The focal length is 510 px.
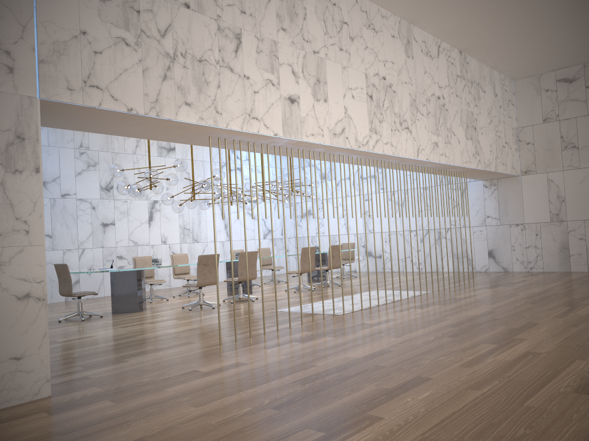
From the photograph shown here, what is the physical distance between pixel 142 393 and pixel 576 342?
413 centimetres

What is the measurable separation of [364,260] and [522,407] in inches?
520

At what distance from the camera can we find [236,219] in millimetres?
16503

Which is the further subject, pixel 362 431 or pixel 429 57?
pixel 429 57

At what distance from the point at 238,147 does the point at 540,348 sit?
4426 mm

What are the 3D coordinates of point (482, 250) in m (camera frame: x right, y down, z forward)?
(5.13, 0.81, 13.93)

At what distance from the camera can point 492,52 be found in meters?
11.1

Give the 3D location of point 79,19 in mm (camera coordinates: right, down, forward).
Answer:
(-1951, -1821, 4621)

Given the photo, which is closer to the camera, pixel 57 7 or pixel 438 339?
pixel 57 7

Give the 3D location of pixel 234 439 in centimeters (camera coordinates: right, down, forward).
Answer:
(-36, 132, 306)

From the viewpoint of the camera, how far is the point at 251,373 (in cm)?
458

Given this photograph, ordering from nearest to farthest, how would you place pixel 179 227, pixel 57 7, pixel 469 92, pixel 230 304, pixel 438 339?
pixel 57 7, pixel 438 339, pixel 230 304, pixel 469 92, pixel 179 227

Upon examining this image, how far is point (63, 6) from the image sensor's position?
14.8 ft

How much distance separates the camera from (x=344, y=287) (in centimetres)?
1187

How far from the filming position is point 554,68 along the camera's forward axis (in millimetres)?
12490

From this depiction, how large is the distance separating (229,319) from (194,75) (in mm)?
3896

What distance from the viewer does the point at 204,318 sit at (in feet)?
26.8

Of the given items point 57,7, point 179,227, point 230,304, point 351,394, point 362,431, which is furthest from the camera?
point 179,227

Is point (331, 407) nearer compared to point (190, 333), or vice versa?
point (331, 407)

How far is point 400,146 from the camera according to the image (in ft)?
28.7

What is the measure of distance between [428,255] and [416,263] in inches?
17.9

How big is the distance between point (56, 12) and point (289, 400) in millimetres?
3824

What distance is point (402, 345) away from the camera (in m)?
5.37
